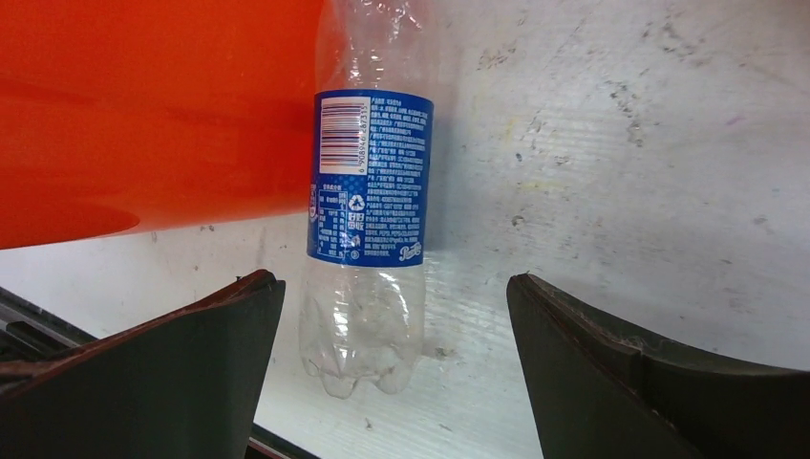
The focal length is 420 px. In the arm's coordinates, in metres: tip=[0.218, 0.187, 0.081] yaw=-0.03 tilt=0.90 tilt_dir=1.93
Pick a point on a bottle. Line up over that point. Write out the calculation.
Bottle: at (371, 183)
Going straight down, the gripper lands at: (459, 255)
Offset right in the image ≈ -0.023 m
Offset up in the image ≈ 0.036 m
Image right, in the arm's axes = (cos(yaw), sin(yaw)) = (cos(-0.03), sin(-0.03)) = (1.000, -0.030)
Image up, in the arm's axes = (-sin(yaw), cos(yaw)) = (0.030, 1.000)
Move = offset right × image right + offset up × image up = -0.023 × (1.000, -0.030) + 0.036 × (0.030, 1.000) = (-0.022, 0.037) m
Target = tip + move = (0.218, 0.187) + (-0.022, 0.037) = (0.196, 0.224) m
Length of the move = √((-0.022)² + 0.037²) = 0.043 m
Lined up to begin with (within 0.02 m)? 0.043 ≥ 0.02, so no
